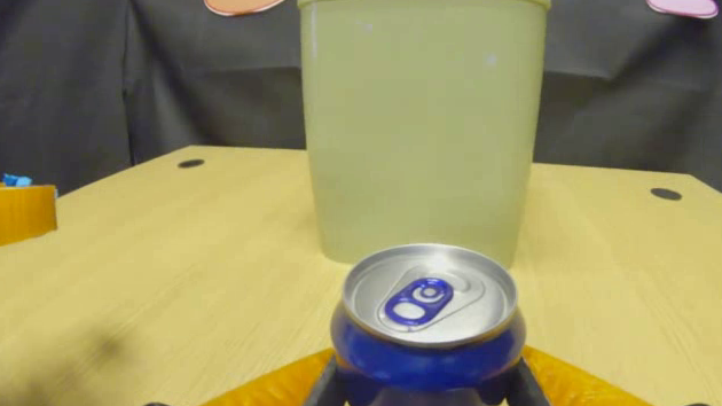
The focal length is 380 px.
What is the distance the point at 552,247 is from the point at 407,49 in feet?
0.837

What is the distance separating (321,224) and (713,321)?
357 mm

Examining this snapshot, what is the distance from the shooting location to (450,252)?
126 mm

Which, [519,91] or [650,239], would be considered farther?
[650,239]

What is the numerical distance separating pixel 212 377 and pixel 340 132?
0.729 ft

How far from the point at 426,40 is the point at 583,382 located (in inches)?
9.58

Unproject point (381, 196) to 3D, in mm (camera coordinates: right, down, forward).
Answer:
(16, -6, 298)

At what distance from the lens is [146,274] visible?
30.7cm

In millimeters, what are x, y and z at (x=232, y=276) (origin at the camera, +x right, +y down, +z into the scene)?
(-118, 74, 309)

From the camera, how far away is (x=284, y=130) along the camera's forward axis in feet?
2.641

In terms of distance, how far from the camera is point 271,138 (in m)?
0.822

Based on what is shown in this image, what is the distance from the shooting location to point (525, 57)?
221 millimetres

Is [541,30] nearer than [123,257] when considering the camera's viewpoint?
Yes

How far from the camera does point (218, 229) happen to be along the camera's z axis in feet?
1.325

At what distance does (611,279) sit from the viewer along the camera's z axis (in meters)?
0.261

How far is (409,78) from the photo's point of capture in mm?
247

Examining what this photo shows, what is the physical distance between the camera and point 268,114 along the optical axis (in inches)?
31.62

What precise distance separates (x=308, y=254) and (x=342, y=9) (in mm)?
245

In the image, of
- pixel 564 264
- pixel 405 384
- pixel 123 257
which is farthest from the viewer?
pixel 123 257

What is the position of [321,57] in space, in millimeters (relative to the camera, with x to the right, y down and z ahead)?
(-34, -124, 261)

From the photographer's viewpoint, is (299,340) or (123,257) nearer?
(299,340)

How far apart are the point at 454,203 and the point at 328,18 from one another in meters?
0.192

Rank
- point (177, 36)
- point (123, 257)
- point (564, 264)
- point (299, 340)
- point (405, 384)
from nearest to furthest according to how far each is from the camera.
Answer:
point (405, 384) → point (299, 340) → point (564, 264) → point (123, 257) → point (177, 36)
